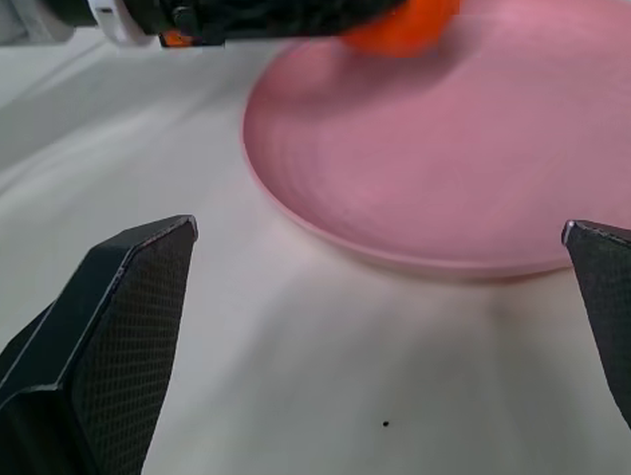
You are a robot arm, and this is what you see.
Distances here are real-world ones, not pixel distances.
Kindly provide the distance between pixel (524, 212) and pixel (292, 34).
~11.4 centimetres
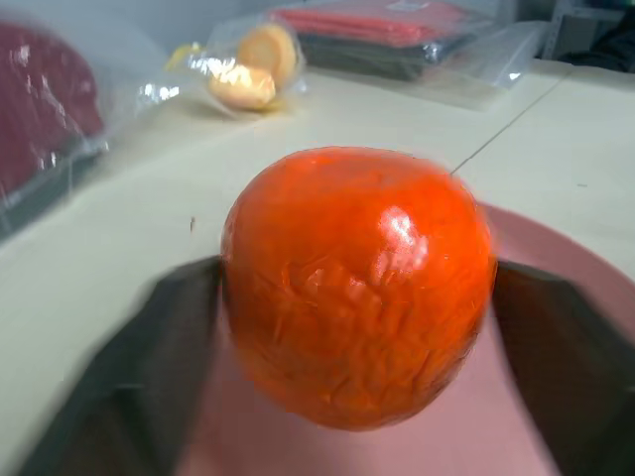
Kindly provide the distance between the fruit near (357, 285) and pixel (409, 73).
~41.0 centimetres
